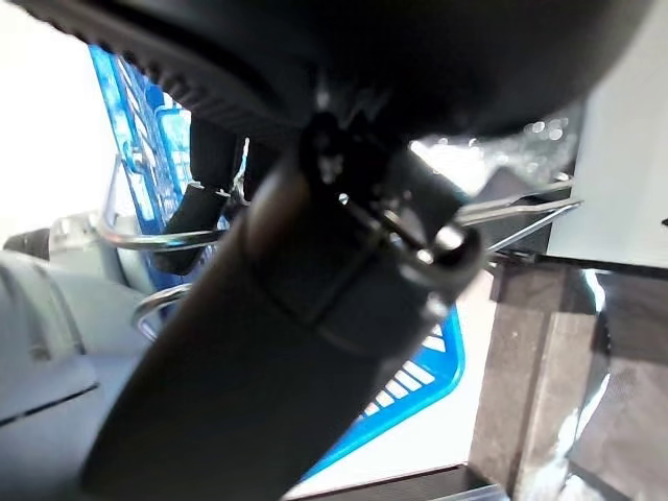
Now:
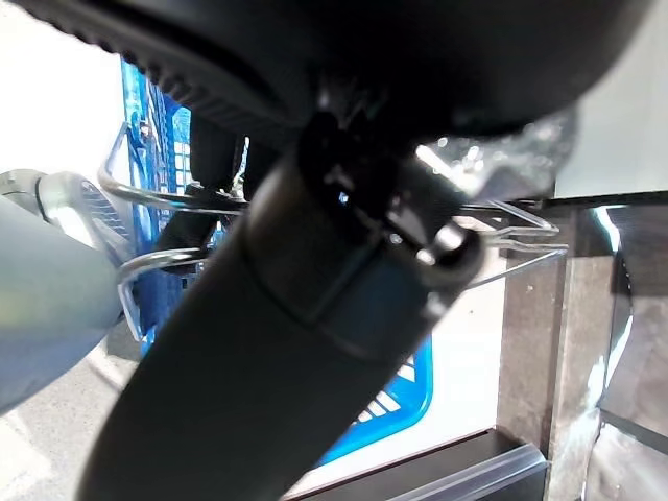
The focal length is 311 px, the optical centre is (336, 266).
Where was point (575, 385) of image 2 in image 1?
[546, 434]
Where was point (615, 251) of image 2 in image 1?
[598, 311]
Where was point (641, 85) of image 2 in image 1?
[635, 167]
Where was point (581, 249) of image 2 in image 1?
[566, 305]
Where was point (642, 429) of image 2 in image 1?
[605, 485]
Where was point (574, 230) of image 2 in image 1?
[562, 286]
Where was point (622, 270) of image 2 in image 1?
[603, 331]
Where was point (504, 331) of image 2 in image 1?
[486, 371]
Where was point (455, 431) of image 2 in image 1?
[427, 462]
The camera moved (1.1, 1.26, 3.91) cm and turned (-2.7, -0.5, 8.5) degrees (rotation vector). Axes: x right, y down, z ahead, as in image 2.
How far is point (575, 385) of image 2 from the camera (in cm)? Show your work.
In image 1: (546, 434)
Lens distortion: small
Corrected for the turn = (546, 434) rotated by (2.7, 0.5, -8.5) degrees = (567, 384)
Disparity in x = 567 − 575 = -8 px, too small to triangulate
Estimated depth ≈ 64.1 cm
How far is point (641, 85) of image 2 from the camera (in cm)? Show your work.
In image 1: (635, 167)
Lens distortion: too large to triangulate
Estimated depth ≈ 42.2 cm
